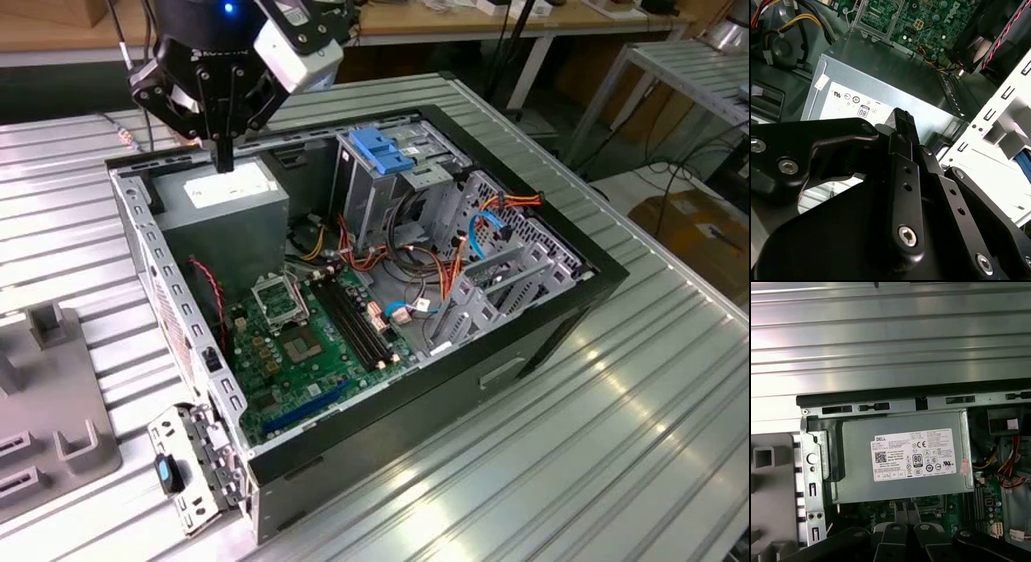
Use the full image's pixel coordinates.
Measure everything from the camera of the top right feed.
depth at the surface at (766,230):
61mm.
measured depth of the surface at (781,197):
68mm.
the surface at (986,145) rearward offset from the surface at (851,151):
315mm.
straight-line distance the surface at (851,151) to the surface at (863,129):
13mm.
